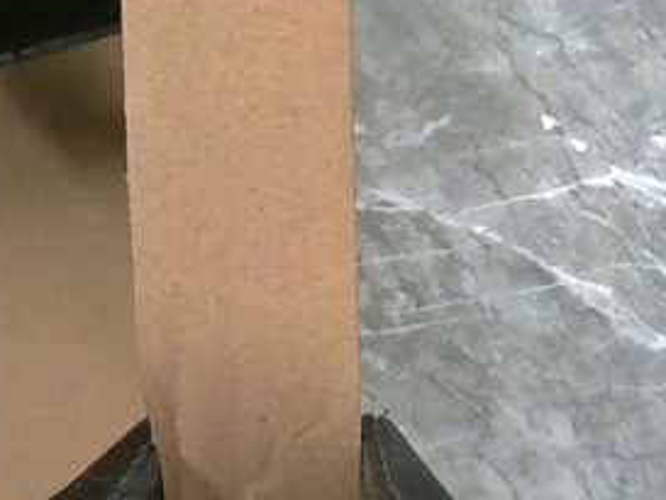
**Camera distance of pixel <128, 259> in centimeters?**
25.2

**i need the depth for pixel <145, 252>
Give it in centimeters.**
12.2

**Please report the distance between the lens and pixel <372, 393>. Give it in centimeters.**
26.1

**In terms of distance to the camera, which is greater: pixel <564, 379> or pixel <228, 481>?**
pixel <564, 379>

